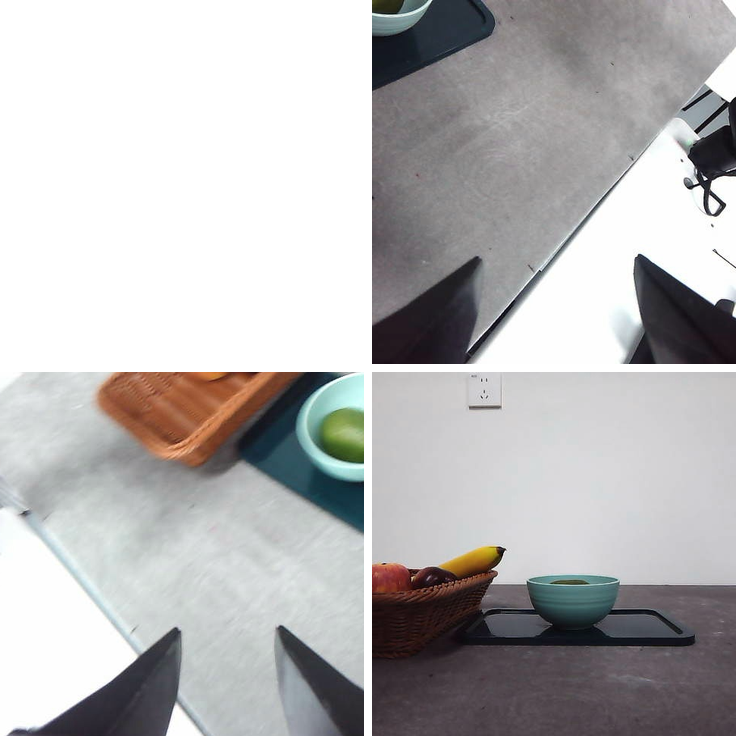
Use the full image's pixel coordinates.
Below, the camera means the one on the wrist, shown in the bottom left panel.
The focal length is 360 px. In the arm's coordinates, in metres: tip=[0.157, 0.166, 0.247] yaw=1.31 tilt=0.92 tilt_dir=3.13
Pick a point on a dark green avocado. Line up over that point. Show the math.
Dark green avocado: at (358, 434)
Where the gripper would land: (306, 711)
Gap right in the image ~ 0.080 m
Gap up in the image ~ 0.237 m
Image right, in the arm's axes = (cos(yaw), sin(yaw)) = (cos(1.31), sin(1.31)) = (0.258, 0.966)
Image up, in the arm's axes = (-sin(yaw), cos(yaw)) = (-0.966, 0.258)
Move = gap right * image right + gap up * image up = 0.080 * (0.258, 0.966) + 0.237 * (-0.966, 0.258) = (-0.208, 0.138) m
New position = tip + move = (0.157, 0.166) + (-0.208, 0.138) = (-0.051, 0.304) m
Distance to move = sqrt((-0.208)**2 + 0.138**2) = 0.250 m
Lined up already (within 0.02 m)? 0.250 >= 0.02, so no
